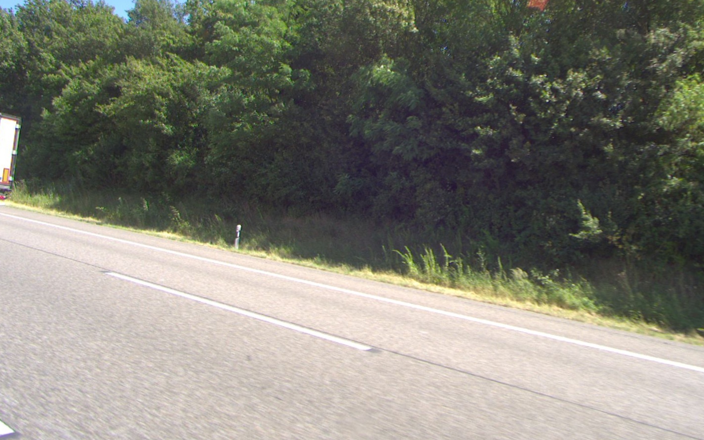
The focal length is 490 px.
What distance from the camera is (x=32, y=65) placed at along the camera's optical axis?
4145 cm

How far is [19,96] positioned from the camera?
41.3 meters

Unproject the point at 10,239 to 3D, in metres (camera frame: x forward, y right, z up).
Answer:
(13.44, -8.76, -0.51)

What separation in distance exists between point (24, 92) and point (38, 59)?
7487mm

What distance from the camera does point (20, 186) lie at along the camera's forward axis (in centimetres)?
1934

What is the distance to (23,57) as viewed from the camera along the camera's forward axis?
41335 mm

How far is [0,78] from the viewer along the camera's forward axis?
136ft

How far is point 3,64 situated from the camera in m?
41.1

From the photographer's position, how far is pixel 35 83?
4340cm

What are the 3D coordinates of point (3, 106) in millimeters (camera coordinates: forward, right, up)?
(42204, -27846, 8705)

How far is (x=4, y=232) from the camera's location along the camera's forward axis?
1520cm

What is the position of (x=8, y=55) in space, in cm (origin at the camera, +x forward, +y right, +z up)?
(4135, -2682, 1237)

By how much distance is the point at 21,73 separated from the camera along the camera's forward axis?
4172 cm
